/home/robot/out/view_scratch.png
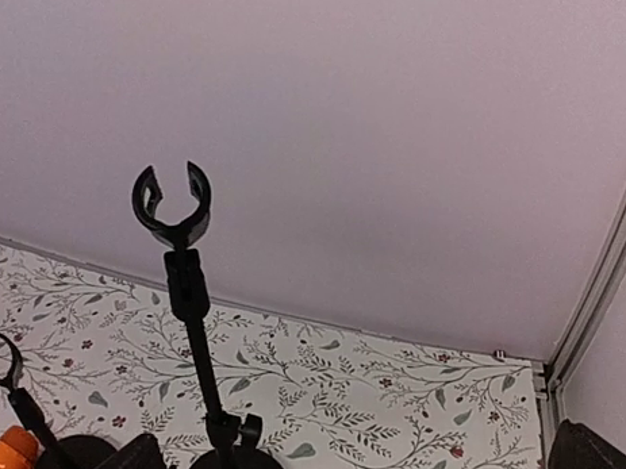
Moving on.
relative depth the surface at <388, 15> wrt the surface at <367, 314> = -200 mm
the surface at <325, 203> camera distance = 553 mm
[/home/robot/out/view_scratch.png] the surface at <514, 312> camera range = 561 mm
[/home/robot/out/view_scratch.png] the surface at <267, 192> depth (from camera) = 569 mm
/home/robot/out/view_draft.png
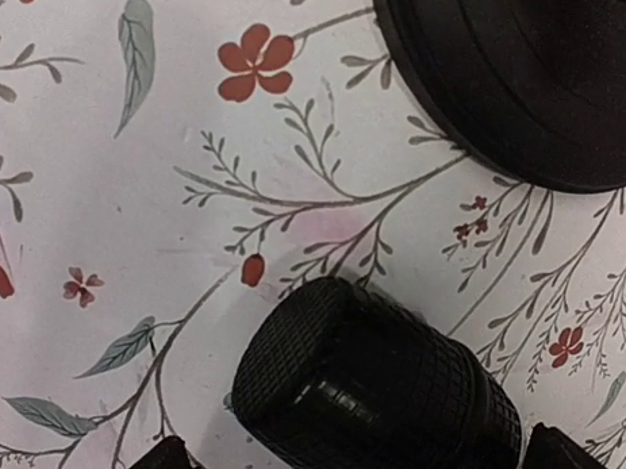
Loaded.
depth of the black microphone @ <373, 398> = 78 mm
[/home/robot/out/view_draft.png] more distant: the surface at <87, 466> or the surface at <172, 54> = the surface at <87, 466>
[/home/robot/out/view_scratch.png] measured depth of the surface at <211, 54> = 494 mm
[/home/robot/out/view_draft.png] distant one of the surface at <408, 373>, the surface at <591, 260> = the surface at <591, 260>
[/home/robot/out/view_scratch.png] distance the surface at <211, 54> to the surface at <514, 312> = 496 mm
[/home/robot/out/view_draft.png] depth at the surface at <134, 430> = 120 mm
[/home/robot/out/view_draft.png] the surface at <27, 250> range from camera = 103 mm
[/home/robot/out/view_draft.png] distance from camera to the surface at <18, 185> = 99 mm
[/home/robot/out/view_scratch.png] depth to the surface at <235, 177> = 569 mm
